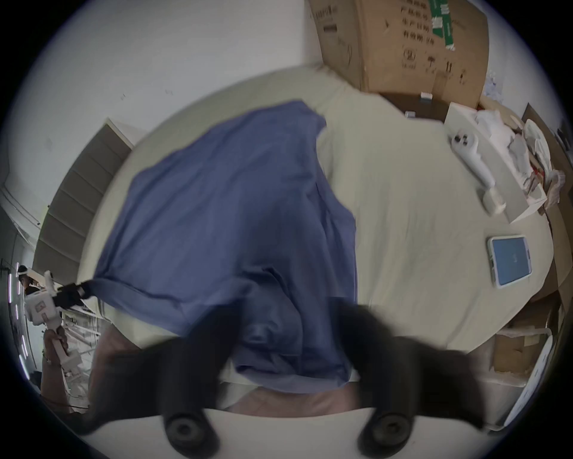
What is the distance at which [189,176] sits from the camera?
0.31 m

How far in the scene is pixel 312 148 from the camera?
247mm

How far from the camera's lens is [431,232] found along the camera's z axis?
0.16 meters

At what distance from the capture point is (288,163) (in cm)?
24.6

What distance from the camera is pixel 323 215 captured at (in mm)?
193

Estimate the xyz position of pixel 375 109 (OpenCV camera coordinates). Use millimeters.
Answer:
(202, -272, 286)

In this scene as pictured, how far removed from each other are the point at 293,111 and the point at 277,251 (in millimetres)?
303

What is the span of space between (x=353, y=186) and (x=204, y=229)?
221 millimetres

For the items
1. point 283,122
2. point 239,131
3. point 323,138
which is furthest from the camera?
point 239,131

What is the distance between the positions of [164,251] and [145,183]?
308 mm

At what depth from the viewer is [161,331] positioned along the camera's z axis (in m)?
0.18

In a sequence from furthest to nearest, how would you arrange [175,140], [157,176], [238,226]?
[175,140] > [157,176] > [238,226]

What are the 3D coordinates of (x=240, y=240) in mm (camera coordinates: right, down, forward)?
(-58, 14, 208)

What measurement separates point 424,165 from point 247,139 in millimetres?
322

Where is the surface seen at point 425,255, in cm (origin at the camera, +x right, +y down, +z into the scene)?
(15.8, 3.0, 15.0)

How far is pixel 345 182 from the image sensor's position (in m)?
0.21

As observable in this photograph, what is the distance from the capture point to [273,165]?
25.3cm

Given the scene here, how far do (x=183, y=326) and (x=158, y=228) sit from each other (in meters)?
0.19

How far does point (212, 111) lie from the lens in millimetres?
488

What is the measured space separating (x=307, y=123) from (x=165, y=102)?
1129 millimetres

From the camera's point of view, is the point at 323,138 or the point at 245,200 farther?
the point at 323,138

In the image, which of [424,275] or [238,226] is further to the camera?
[238,226]

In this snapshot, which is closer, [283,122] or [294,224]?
[294,224]
